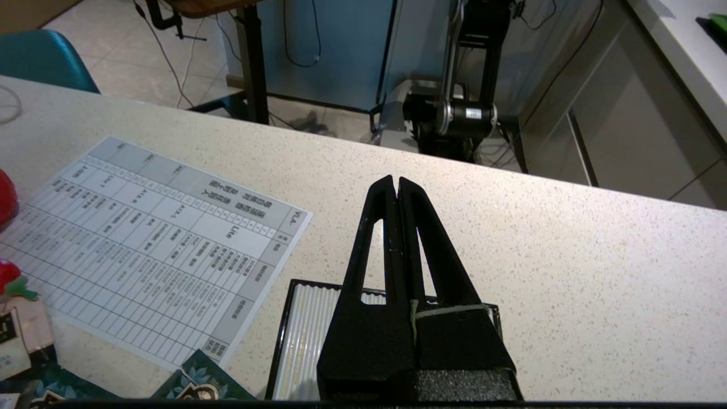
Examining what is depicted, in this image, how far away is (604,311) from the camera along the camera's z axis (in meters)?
0.42

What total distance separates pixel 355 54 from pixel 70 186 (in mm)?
1417

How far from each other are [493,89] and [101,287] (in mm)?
1273

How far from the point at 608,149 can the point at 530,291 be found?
90.7 centimetres

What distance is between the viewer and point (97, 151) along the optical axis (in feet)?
1.47

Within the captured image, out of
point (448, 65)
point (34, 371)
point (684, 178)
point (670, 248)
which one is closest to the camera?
point (34, 371)

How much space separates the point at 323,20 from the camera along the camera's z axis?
59.27 inches

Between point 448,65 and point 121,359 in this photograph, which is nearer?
point 121,359

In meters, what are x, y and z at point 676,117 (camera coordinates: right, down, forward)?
(0.728, -0.211, 0.860)

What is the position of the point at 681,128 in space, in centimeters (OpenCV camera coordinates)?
(72.5, -18.4, 84.4)

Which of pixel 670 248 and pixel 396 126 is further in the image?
pixel 396 126

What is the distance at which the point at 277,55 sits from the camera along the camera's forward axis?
1643mm

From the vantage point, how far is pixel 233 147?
487 millimetres

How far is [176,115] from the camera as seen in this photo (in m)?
0.51

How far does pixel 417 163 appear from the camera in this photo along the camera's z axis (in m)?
0.52

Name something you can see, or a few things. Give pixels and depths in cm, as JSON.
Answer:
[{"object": "printed sheet", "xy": [142, 250], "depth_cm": 38.0}]

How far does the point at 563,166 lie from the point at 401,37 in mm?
848

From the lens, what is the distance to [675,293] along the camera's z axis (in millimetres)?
441
